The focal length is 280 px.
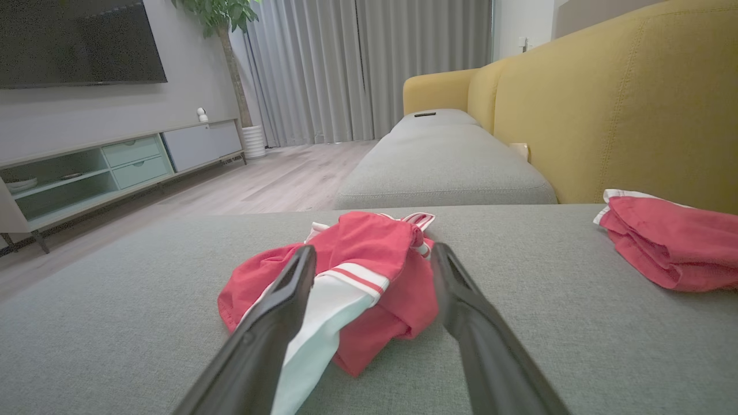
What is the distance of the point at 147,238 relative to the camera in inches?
19.60

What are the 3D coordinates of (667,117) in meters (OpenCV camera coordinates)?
(0.523, -0.198, 0.469)

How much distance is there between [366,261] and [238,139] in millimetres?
3342

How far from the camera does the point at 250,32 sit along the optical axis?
3.578 m

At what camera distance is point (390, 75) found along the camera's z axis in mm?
3510

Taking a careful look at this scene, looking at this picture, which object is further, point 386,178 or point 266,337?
point 386,178

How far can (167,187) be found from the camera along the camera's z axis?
2.565m

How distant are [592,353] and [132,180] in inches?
101.08

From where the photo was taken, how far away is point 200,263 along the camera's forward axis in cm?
38.3

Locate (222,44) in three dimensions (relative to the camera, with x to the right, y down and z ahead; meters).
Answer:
(-1.693, -2.148, 3.200)

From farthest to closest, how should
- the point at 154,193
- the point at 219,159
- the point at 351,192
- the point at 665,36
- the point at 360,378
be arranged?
1. the point at 219,159
2. the point at 154,193
3. the point at 351,192
4. the point at 665,36
5. the point at 360,378

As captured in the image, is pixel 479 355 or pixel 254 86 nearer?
pixel 479 355

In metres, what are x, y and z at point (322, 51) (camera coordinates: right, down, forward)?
(-0.587, -2.249, 3.533)

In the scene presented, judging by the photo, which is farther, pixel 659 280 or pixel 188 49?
pixel 188 49

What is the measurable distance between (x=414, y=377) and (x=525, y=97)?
108.7 centimetres

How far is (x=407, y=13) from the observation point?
319.2 centimetres

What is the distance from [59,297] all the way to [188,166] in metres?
2.411

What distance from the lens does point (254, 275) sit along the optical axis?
263 mm

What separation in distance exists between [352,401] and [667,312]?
0.264 metres

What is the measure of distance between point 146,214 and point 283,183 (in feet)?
3.133

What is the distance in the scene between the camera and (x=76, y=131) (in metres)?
1.905

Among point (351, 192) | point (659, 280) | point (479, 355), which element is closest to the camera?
point (479, 355)

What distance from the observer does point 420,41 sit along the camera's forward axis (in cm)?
329.2
